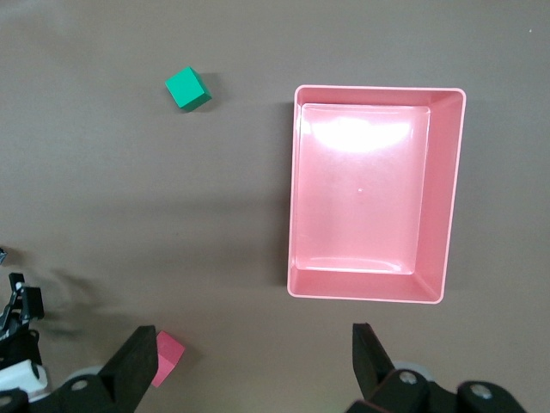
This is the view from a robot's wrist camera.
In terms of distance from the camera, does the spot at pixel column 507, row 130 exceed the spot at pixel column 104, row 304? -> No
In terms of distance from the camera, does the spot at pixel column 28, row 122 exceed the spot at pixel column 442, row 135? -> Yes
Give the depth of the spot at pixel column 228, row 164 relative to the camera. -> 0.599 m
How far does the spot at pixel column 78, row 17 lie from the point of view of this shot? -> 0.573 m
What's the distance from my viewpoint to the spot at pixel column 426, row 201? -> 0.574 m
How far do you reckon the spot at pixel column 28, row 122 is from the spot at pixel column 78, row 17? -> 0.210 m
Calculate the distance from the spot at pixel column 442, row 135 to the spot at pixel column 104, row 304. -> 0.695 m
